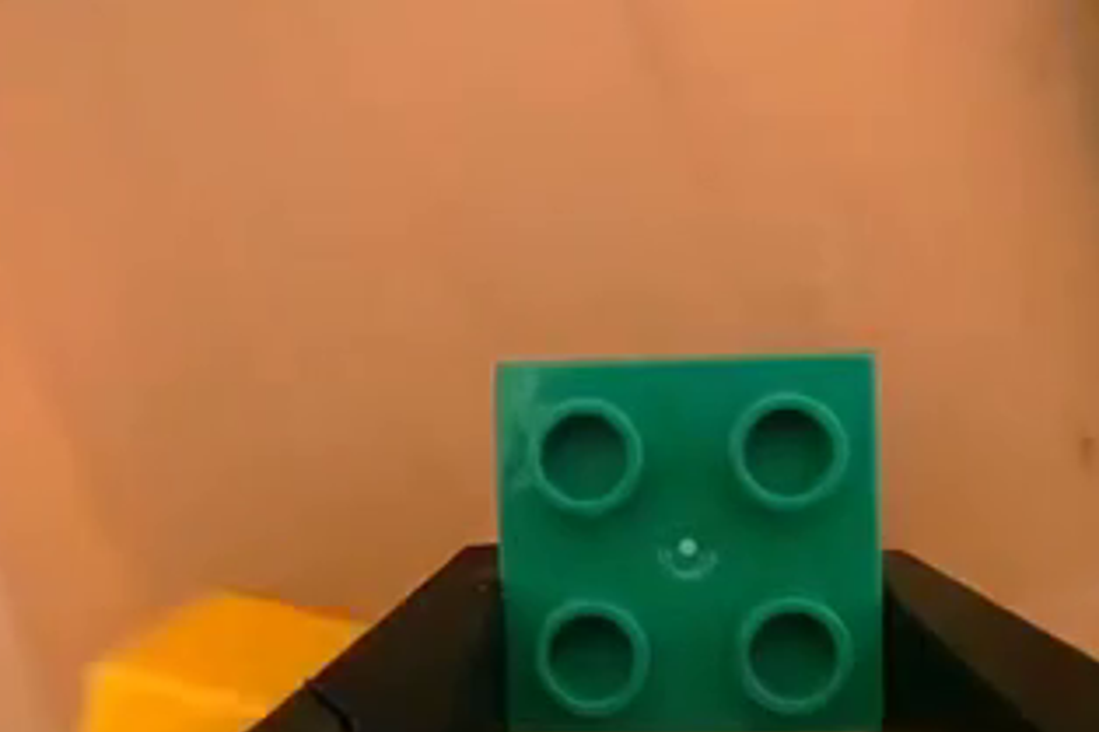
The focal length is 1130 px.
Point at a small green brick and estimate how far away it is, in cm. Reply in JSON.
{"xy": [687, 467], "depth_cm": 9.2}
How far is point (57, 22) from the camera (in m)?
0.150
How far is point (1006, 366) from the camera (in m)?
0.150
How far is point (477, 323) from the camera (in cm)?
15.1
